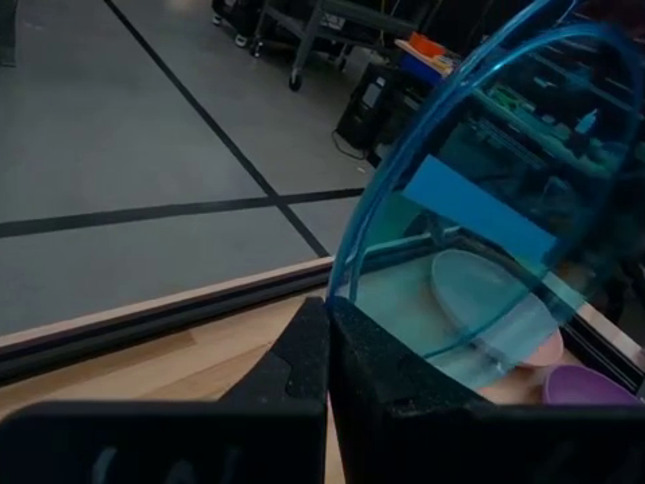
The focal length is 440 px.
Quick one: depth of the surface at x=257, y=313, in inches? 17.0
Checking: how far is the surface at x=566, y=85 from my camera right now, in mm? 139
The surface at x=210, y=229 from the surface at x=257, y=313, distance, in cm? 147.5
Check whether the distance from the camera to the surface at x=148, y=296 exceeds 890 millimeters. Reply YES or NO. YES.
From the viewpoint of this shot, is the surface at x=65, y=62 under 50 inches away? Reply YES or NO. NO.
